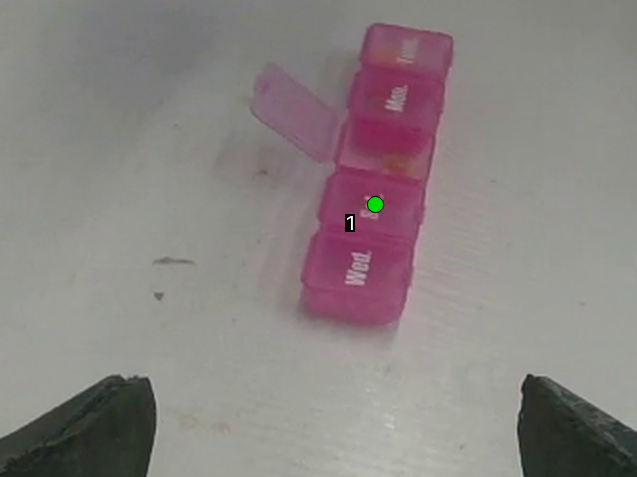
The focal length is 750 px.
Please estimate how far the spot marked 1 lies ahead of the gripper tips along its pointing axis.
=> 13.3 centimetres.
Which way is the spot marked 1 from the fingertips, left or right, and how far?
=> Right by 1.5 centimetres.
